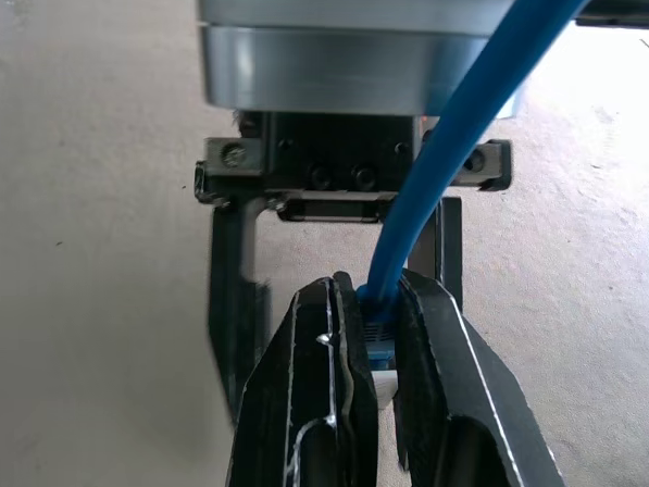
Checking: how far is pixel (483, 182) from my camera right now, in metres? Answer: 0.113 metres.
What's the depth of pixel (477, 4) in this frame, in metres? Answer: 0.066 metres.
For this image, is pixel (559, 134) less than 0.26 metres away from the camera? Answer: Yep.
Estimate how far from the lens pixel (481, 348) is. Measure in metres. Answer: 0.067 metres.
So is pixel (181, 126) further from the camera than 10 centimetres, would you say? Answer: Yep.
